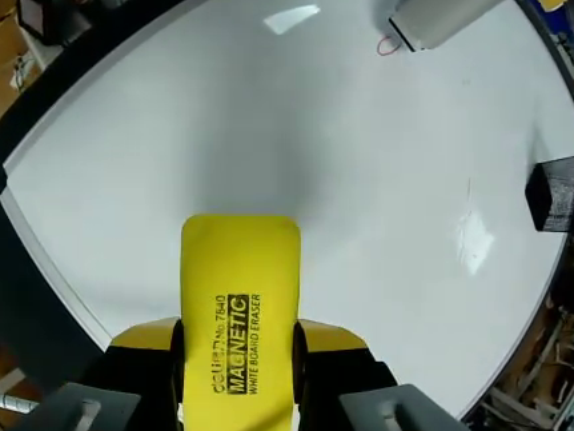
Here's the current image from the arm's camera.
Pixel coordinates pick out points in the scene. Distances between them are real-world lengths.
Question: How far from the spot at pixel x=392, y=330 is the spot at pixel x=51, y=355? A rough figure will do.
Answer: The distance separating the spot at pixel x=51, y=355 and the spot at pixel x=392, y=330 is roughly 32 centimeters.

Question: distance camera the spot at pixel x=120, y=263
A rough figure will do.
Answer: The distance from the camera to the spot at pixel x=120, y=263 is 18 centimeters.

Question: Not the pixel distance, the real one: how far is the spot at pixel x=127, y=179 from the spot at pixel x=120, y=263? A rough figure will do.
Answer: The distance separating the spot at pixel x=127, y=179 and the spot at pixel x=120, y=263 is roughly 6 centimeters.

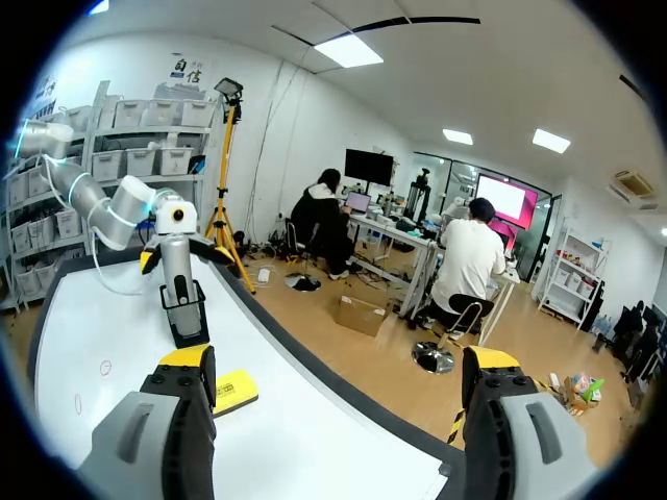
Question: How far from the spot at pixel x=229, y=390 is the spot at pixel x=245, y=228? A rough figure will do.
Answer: The distance separating the spot at pixel x=245, y=228 and the spot at pixel x=229, y=390 is roughly 269 centimeters.

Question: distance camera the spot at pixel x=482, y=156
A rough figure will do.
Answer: The distance from the camera to the spot at pixel x=482, y=156 is 426 centimeters.

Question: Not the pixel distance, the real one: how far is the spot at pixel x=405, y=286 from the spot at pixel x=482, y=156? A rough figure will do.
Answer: The distance separating the spot at pixel x=405, y=286 and the spot at pixel x=482, y=156 is roughly 449 centimeters.

